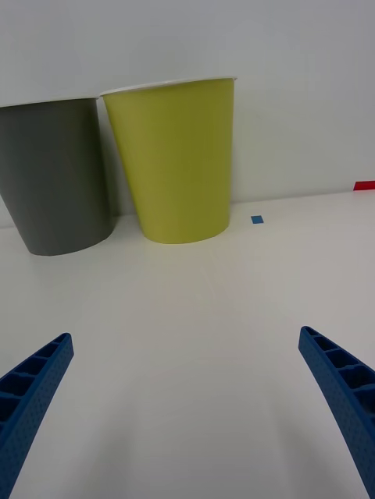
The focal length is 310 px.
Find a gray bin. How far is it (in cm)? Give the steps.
Location: (52, 175)
Edge pixels: (42, 102), (62, 253)
Apparent span = sqrt((62 - 42)^2 + (253 - 102)^2) = 152 px
Physical span ≈ 22.7 cm
Distance = focal length * physical span / apparent span = 310 * 22.7 / 152 = 46.3 cm
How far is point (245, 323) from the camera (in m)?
0.30
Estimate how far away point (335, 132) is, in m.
0.59
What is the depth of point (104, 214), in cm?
54.1
